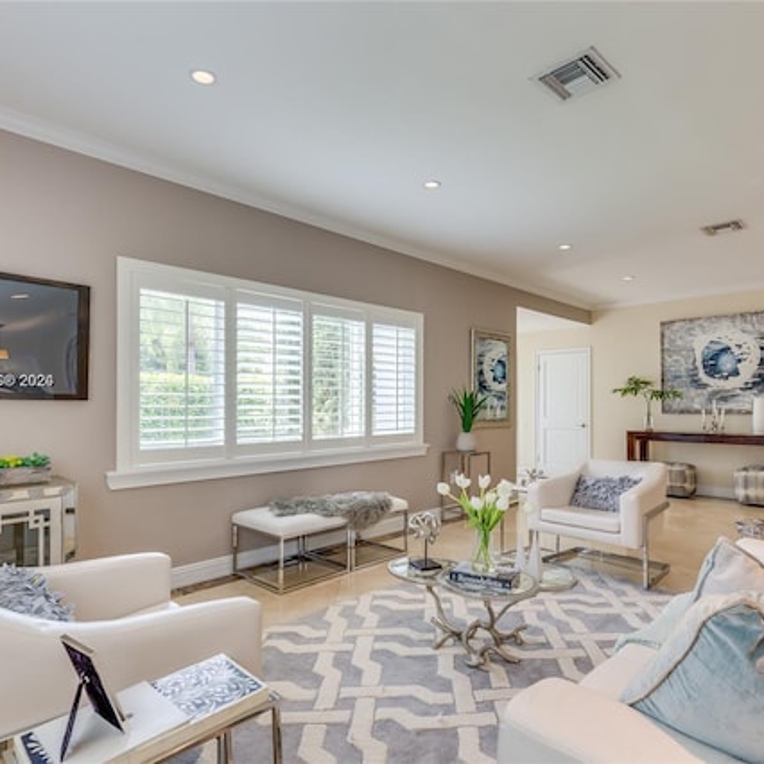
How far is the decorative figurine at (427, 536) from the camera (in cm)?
266.6
